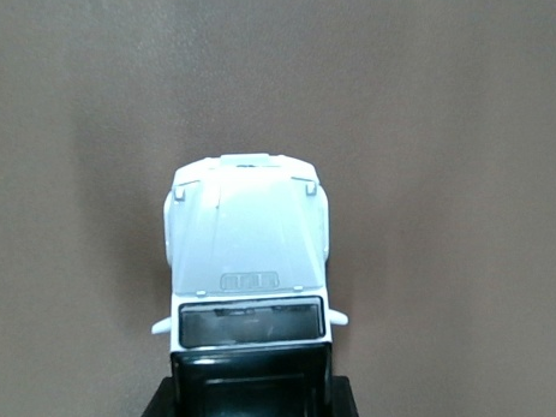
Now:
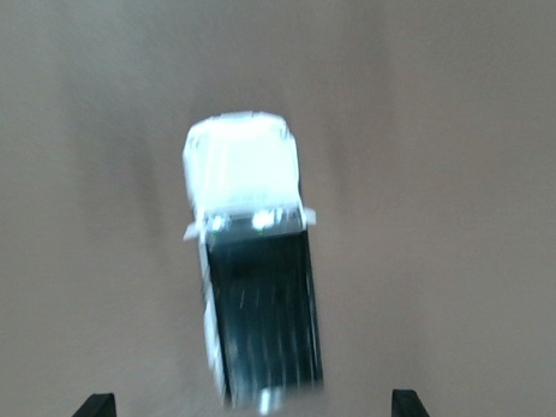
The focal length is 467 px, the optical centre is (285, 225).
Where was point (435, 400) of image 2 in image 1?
out of view
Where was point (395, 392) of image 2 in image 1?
on the gripper
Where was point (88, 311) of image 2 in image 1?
out of view
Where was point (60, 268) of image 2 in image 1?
out of view
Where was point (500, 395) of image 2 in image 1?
out of view
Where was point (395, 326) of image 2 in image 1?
out of view
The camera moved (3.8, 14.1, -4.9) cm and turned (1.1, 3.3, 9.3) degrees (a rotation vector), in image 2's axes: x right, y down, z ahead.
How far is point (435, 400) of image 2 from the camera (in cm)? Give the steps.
In image 1: out of view, so can't triangulate
Depth ≈ 25.7 cm
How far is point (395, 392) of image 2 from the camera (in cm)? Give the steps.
In image 1: it moves with the camera, so can't triangulate
Depth ≈ 14.7 cm
